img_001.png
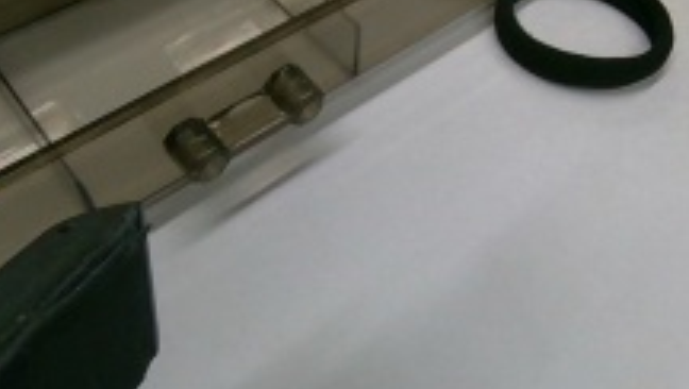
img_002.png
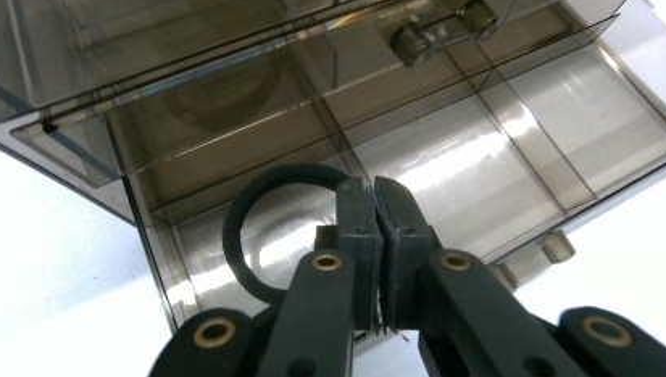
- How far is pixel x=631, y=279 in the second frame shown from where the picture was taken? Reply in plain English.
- Measured from the camera, pixel x=631, y=279 in the second frame shown is 5.4 inches away.
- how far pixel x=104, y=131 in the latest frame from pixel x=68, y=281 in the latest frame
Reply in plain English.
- The estimated distance from pixel x=68, y=281 in the latest frame to pixel x=104, y=131 in the latest frame is 3.0 inches.
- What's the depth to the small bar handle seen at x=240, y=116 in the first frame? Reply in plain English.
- The range from the camera to the small bar handle seen at x=240, y=116 in the first frame is 5.9 inches.
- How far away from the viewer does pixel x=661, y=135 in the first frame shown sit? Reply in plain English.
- As far as I can tell, pixel x=661, y=135 in the first frame shown is 6.8 inches from the camera.
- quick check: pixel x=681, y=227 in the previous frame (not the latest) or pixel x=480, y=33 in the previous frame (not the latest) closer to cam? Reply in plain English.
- Weighing pixel x=681, y=227 in the previous frame (not the latest) against pixel x=480, y=33 in the previous frame (not the latest) for camera distance, the nearer is pixel x=681, y=227 in the previous frame (not the latest).
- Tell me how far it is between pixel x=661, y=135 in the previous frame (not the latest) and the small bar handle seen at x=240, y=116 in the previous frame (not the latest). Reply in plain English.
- Going straight from pixel x=661, y=135 in the previous frame (not the latest) to the small bar handle seen at x=240, y=116 in the previous frame (not the latest) covers 4.2 inches.
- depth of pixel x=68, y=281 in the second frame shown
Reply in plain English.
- Pixel x=68, y=281 in the second frame shown lies at roughly 5.1 inches from the camera.
